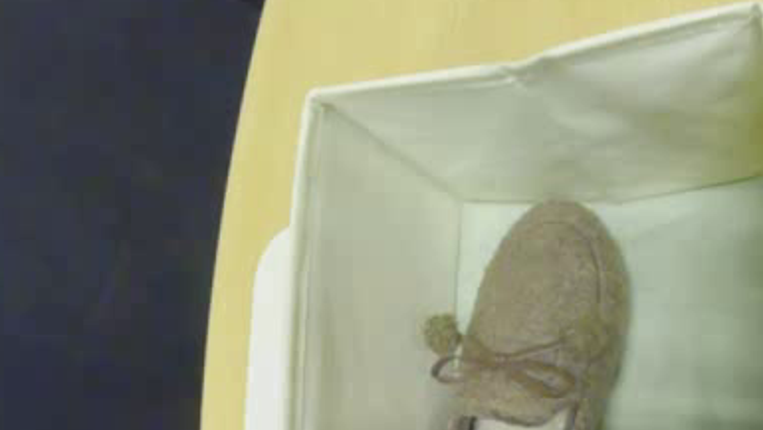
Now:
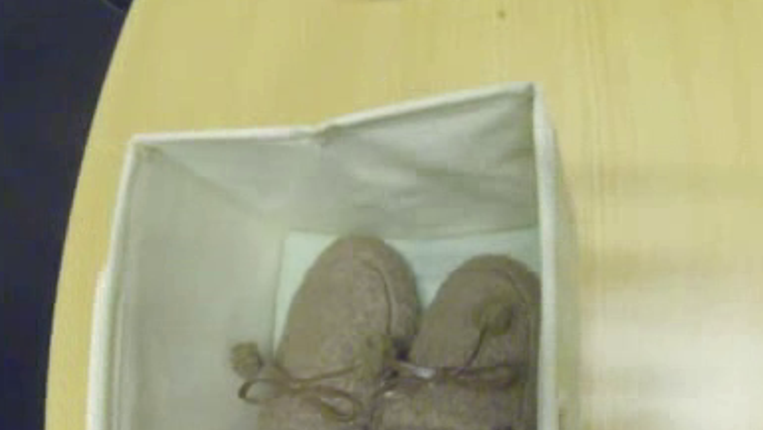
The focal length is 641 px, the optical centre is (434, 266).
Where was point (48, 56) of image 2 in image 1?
[181, 55]
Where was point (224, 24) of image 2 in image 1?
[373, 0]
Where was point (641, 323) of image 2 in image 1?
out of view
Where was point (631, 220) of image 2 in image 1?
out of view
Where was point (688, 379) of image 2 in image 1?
out of view
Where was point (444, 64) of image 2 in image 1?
[621, 23]
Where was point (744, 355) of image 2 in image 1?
out of view
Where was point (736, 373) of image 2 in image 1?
out of view
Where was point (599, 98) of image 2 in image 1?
out of view
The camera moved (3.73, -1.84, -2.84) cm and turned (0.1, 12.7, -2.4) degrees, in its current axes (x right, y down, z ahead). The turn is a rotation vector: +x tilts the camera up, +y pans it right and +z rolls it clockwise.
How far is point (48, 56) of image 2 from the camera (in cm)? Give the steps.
Same point in image 1: (181, 55)
Lens distortion: too large to triangulate
Depth by eye ~ 78.1 cm
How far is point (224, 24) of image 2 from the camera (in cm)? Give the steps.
Same point in image 1: (373, 0)
Lens distortion: too large to triangulate
Depth by eye ~ 51.1 cm
